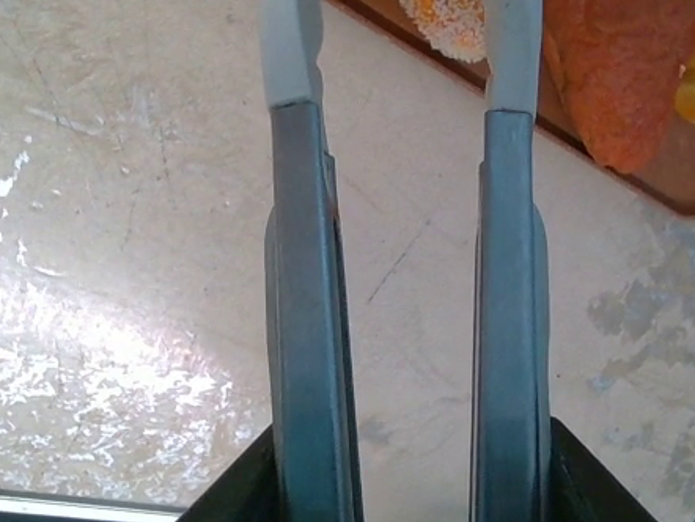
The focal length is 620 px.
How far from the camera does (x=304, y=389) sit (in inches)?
3.15

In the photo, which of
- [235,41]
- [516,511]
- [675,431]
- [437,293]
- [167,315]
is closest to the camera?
[516,511]

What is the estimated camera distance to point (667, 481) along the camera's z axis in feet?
1.491

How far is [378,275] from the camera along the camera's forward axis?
0.308m

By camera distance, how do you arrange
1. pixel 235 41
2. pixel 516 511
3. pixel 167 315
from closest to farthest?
pixel 516 511 → pixel 235 41 → pixel 167 315

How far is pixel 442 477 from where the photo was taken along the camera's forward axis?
368 mm

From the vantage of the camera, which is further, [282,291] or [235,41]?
[235,41]

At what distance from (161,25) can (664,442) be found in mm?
427

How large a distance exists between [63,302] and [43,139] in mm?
66

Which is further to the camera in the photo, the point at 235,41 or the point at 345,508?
the point at 235,41

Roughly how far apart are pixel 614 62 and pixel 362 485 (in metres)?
0.256

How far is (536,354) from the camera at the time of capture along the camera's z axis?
0.080m

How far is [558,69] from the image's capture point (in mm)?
283

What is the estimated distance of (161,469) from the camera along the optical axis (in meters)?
0.302

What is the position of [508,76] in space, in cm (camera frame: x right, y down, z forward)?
(2.4, -2.7, 8.8)

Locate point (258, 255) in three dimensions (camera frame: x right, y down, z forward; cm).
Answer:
(-3.9, -0.3, 28.3)

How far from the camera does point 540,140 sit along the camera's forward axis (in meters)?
0.314

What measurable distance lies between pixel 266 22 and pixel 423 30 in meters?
0.171

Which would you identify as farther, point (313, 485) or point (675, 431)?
point (675, 431)

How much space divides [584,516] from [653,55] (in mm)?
257

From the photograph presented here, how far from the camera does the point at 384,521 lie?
14.31 inches

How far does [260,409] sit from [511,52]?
25.3cm

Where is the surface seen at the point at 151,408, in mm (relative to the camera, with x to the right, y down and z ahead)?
(-88, 66, 290)
